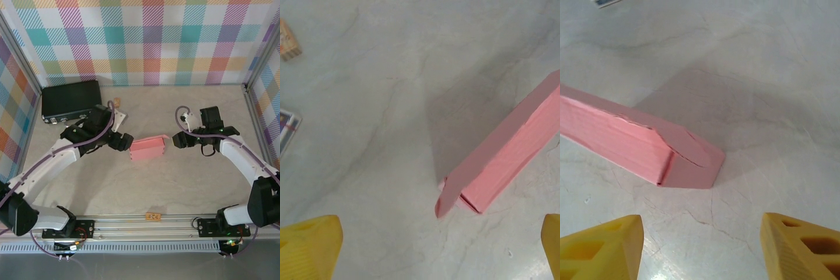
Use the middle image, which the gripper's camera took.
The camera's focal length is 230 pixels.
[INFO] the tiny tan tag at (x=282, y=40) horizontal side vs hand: left
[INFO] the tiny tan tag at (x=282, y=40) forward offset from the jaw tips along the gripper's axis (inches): 11.4
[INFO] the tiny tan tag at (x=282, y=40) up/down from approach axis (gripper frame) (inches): up 2.4
